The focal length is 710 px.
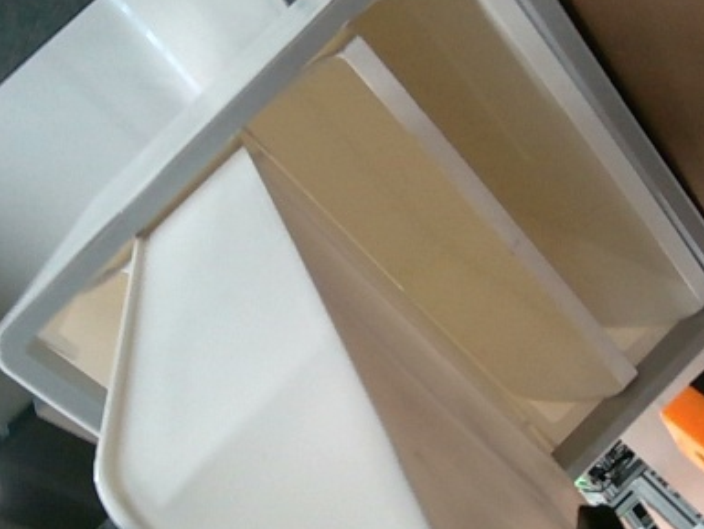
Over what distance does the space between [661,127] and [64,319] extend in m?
0.305

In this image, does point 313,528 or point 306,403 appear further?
point 306,403

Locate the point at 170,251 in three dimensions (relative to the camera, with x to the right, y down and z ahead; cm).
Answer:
(-6.7, -0.5, 27.1)

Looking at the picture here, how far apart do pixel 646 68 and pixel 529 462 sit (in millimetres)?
190

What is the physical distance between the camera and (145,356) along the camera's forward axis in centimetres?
21.5

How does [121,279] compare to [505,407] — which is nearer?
[121,279]

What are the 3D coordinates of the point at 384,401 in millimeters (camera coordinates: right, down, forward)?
(7, 30, 156)

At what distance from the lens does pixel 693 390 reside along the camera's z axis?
20.81 inches

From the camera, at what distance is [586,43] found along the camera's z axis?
344mm

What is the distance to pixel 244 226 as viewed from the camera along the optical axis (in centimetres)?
24.7

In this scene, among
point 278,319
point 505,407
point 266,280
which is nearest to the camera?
point 278,319

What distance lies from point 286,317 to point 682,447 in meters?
0.479

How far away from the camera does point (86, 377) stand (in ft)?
1.093

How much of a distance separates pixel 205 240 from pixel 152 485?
4.46 inches

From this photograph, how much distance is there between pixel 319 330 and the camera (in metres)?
0.173

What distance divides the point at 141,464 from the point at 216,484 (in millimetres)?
28

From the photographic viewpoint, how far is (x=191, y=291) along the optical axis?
9.13 inches

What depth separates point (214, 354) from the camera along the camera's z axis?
7.60 inches

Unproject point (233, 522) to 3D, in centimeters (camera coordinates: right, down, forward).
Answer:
(-2.3, 5.1, 14.1)

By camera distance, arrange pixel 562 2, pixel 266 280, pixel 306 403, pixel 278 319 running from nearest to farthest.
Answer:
pixel 306 403 → pixel 278 319 → pixel 266 280 → pixel 562 2

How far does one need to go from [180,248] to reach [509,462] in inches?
5.57

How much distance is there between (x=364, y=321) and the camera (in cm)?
20.8

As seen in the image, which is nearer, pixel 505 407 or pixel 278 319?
pixel 278 319
